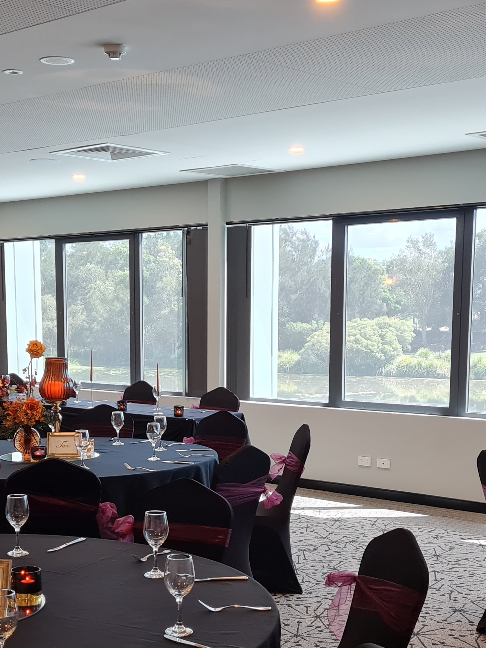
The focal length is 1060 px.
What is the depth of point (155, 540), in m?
3.232
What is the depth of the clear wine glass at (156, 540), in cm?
327.4
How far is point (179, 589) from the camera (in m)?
2.618
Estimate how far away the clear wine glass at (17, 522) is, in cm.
350.5
